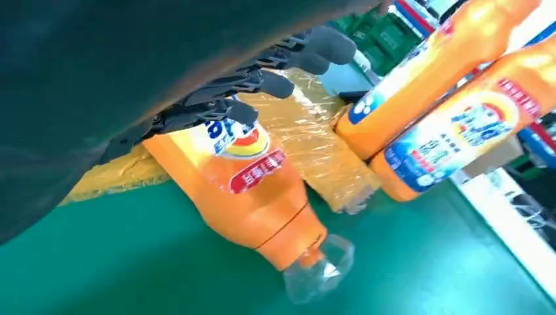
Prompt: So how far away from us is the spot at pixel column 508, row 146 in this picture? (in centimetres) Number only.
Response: 53

